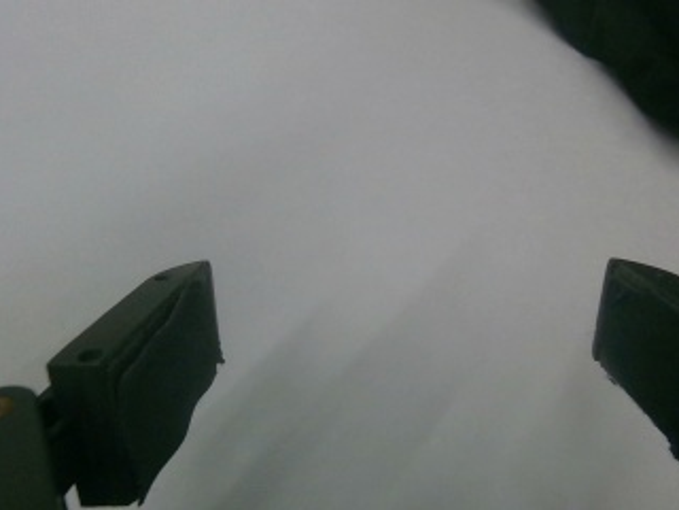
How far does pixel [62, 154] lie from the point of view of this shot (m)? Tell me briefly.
Measured from the camera, pixel [62, 154] is 0.167 m away.

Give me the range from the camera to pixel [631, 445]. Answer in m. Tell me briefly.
The z-distance from the camera to pixel [631, 445] is 0.123 m.

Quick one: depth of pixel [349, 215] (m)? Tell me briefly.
In this image, the depth of pixel [349, 215] is roughly 0.159 m.

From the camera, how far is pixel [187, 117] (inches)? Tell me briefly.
Along the camera's viewing axis, pixel [187, 117] is 7.1 in out.

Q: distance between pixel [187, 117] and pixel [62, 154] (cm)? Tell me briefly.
As the crow flies, pixel [187, 117] to pixel [62, 154] is 4.5 cm.

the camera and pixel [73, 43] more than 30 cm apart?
no

